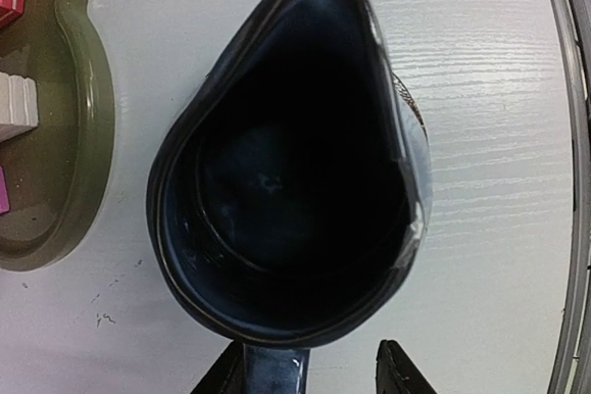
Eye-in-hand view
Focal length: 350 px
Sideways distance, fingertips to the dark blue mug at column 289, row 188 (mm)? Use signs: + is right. -10
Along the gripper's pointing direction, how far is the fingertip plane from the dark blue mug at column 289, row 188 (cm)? 5.8
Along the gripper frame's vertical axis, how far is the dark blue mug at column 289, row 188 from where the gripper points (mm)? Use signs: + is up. 27
